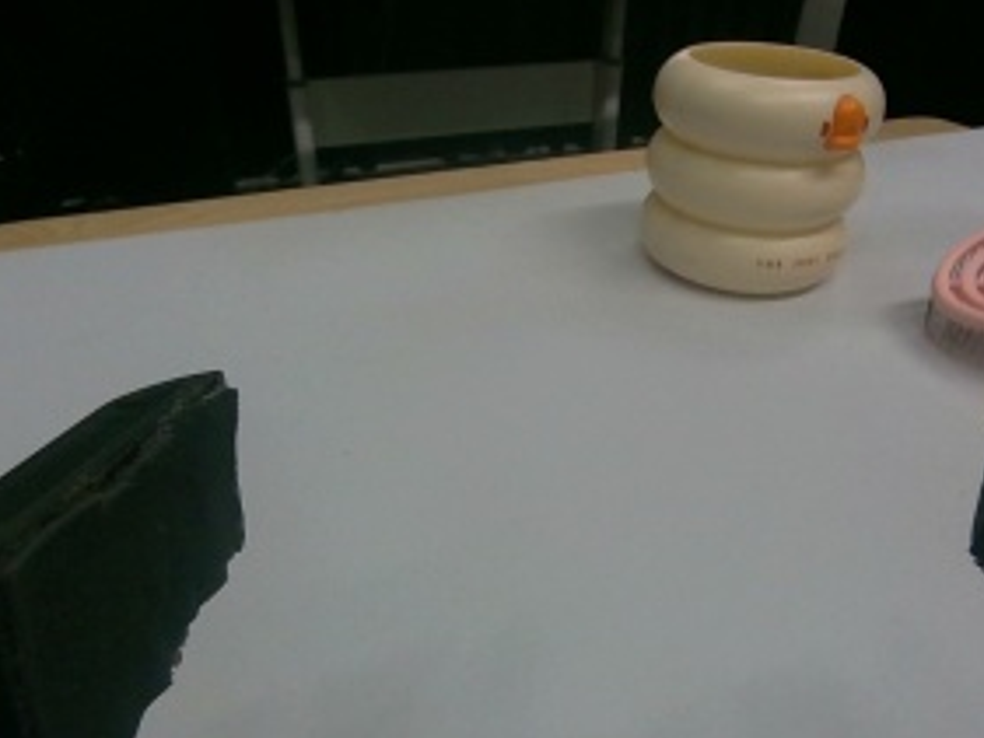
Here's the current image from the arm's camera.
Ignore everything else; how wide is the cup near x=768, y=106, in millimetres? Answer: 98 mm
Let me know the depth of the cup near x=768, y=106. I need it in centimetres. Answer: 31.3 cm
